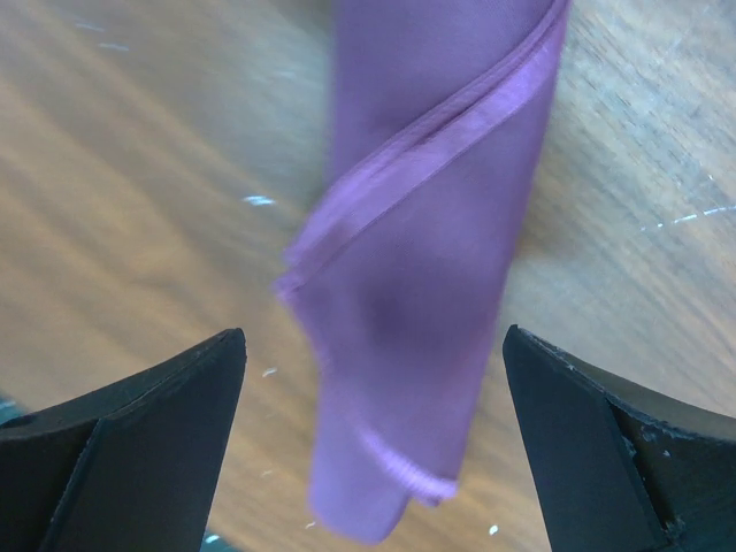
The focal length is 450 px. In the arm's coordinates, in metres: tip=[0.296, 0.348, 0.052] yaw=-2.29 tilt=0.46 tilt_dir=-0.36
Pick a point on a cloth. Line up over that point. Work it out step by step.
Cloth: pixel (399, 259)
Going straight down, the gripper lands at: (382, 309)
Error right in the image ≈ 0.006 m
Error up in the image ≈ 0.020 m
Image right, in the arm's axes = (cos(yaw), sin(yaw)) = (cos(-2.29), sin(-2.29)) = (-0.659, -0.752)
Image up, in the arm's axes = (-sin(yaw), cos(yaw)) = (0.752, -0.659)
Move = error right × image right + error up × image up = 0.006 × (-0.659, -0.752) + 0.020 × (0.752, -0.659) = (0.011, -0.018) m
Goal = tip + move = (0.296, 0.348) + (0.011, -0.018) = (0.307, 0.330) m
Distance to move = √(0.011² + (-0.018)²) = 0.021 m
Lined up to begin with (within 0.02 m)? 0.021 ≥ 0.02, so no
